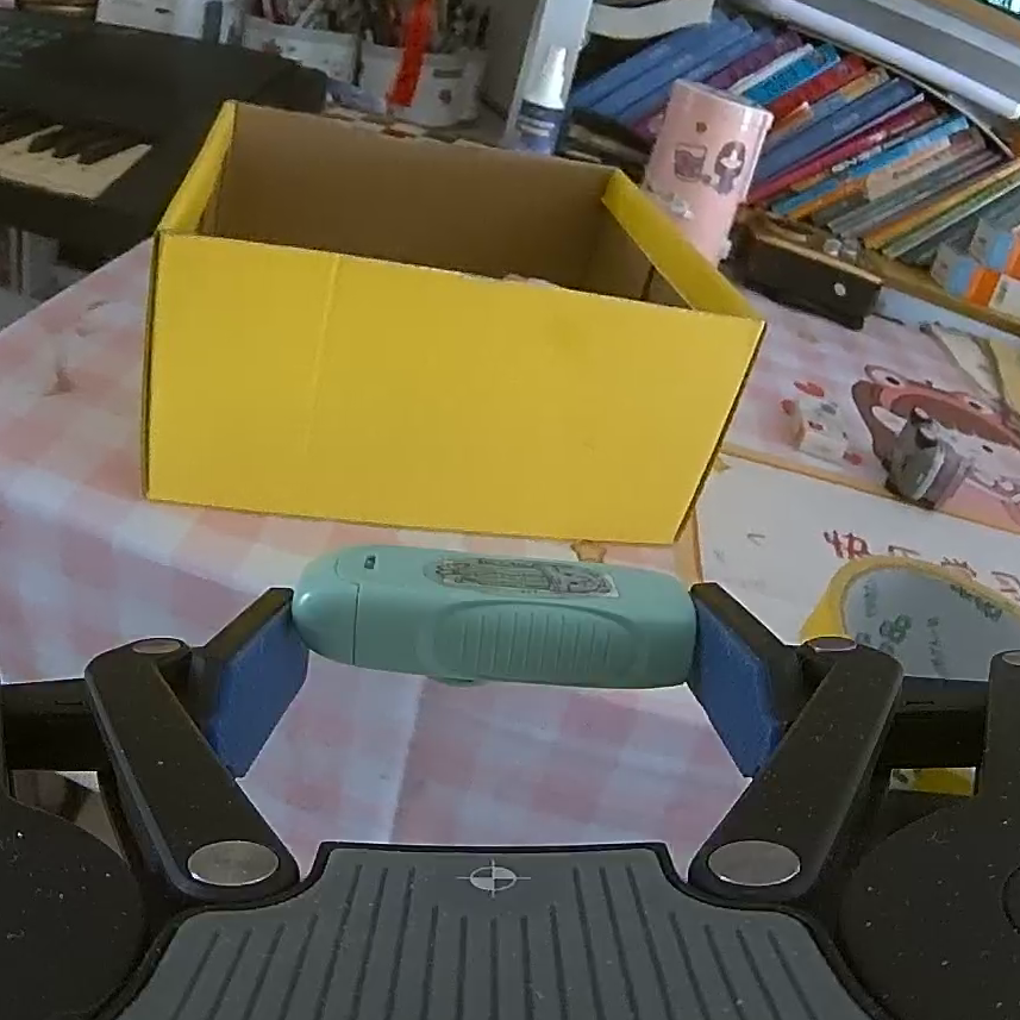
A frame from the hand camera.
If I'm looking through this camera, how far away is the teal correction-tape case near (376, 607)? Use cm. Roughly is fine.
12 cm
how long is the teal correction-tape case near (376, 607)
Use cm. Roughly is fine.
6 cm
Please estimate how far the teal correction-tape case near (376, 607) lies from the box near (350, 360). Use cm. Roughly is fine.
21 cm
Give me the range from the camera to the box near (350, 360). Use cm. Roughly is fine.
32 cm
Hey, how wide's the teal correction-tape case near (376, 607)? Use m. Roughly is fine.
0.02 m
